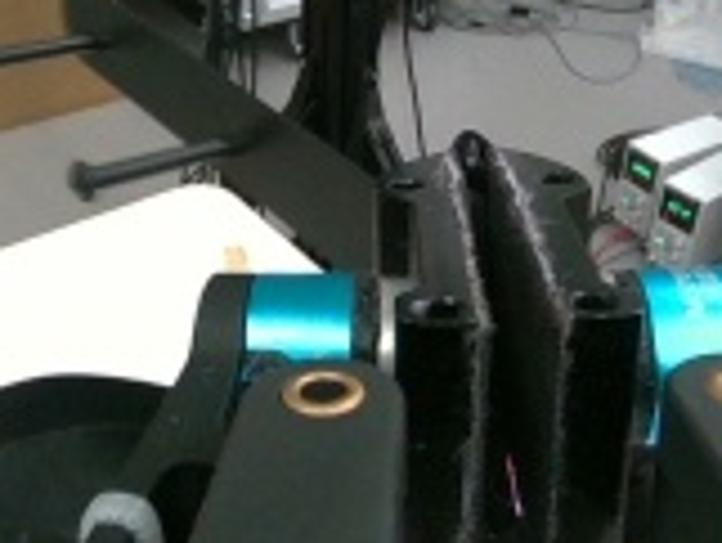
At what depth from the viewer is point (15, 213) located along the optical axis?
168.4cm

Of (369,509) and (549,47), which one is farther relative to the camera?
(549,47)

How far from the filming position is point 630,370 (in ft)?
0.256

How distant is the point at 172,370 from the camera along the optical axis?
1.475 ft

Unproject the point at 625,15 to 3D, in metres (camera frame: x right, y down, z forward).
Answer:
(0.701, -0.678, 2.528)

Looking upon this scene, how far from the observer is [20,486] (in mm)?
366

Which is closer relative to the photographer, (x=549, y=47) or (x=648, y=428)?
(x=648, y=428)

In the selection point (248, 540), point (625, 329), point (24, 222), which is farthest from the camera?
point (24, 222)

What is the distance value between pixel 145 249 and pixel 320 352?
45.0 centimetres

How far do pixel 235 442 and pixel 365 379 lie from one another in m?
0.011

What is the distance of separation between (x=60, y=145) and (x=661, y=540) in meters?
1.899

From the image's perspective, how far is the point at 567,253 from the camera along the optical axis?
86mm

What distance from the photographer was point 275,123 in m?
0.203

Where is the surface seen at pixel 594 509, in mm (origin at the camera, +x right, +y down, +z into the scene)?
(19, 20, 82)

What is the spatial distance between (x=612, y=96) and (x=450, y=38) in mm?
434

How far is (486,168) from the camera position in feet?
0.380

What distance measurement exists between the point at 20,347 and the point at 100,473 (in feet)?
0.346

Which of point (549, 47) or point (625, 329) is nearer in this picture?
point (625, 329)

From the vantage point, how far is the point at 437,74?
2.167 metres

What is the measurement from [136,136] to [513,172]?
1877 millimetres

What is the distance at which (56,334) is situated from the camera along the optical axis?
461mm

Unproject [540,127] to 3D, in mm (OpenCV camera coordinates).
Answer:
(374, -301, 2011)

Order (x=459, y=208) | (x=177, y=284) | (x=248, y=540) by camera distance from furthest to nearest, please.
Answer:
(x=177, y=284) > (x=459, y=208) > (x=248, y=540)
